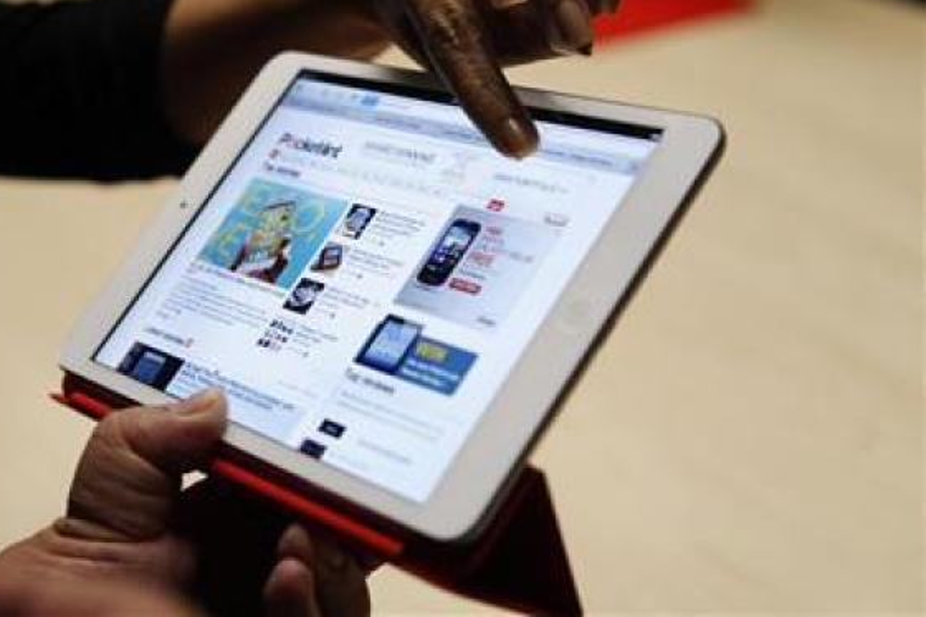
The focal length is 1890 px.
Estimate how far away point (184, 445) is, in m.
0.558
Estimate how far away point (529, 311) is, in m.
0.541
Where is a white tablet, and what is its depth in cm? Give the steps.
Position in the image: (389, 282)
Edge pixels: (71, 371), (716, 153)
Size in pixels = √((716 - 71)² + (371 - 153)²) = 681 px
Physical size ≈ 20.6 cm
Depth = focal length × physical size / size in pixels = 1890 × 20.6 / 681 = 57.2 cm
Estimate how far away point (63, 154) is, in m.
0.821
